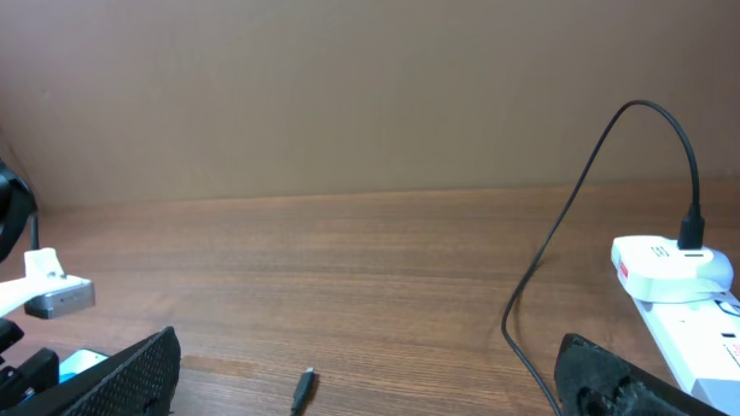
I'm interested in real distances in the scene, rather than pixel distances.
Please compute the straight-line distance between point (497, 19) and point (200, 217). Answer: about 563 millimetres
I want to know how far point (200, 217) is from the camera. Answer: about 688 millimetres
From where this photo was taken, how far away is point (21, 205)? Answer: about 296 millimetres
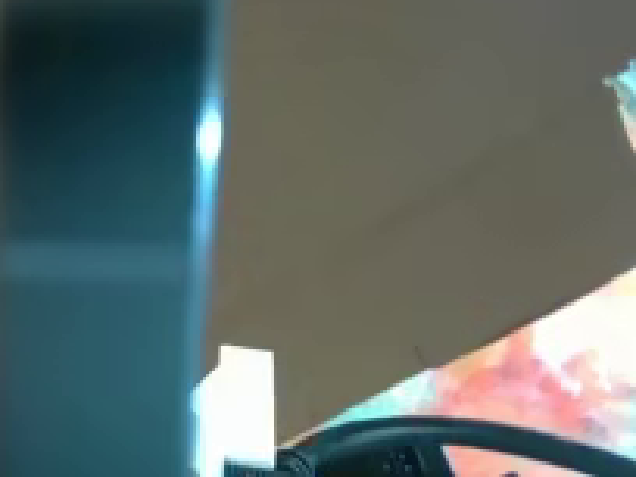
Please compute the straight-line distance between point (113, 469) and point (590, 247). Answer: about 865 millimetres
I want to know how far point (113, 469) is from the camera. Answer: about 49 millimetres
From where this photo was taken, how far away is point (369, 42)? Answer: about 811 millimetres
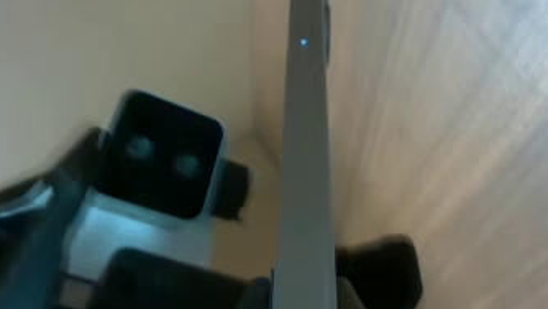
Please compute the straight-line distance between point (161, 198) and point (481, 114). Answer: about 293 millimetres
I want to know how far point (269, 148) is from the camera. Answer: about 979 millimetres
From where this photo was taken, how far away is point (481, 114)? Answer: about 400 millimetres
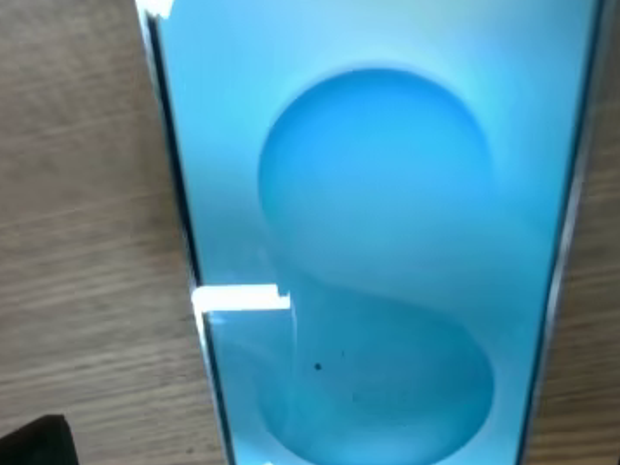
Please compute the straight-line distance between point (421, 320) and point (535, 354). Answer: about 27 millimetres
I want to know how far point (308, 23) is from the camera. Answer: about 83 millimetres
From where this photo was taken, how far away is point (106, 254)? Answer: about 117 millimetres
